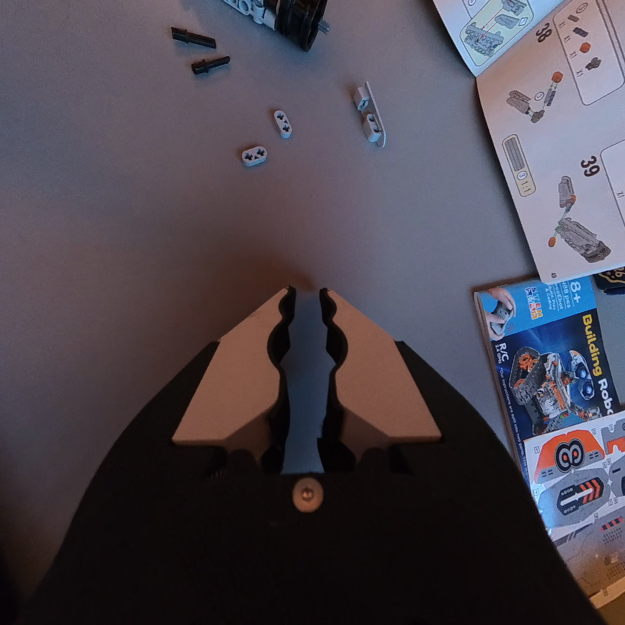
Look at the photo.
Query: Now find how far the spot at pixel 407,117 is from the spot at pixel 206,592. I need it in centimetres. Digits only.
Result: 25.9
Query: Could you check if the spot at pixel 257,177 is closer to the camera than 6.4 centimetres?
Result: nope
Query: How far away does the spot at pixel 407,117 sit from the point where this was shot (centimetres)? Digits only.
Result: 19.5
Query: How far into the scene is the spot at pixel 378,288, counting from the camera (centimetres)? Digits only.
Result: 17.3
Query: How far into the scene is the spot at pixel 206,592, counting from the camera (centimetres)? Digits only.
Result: 3.9
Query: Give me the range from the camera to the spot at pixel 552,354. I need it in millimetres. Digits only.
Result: 208
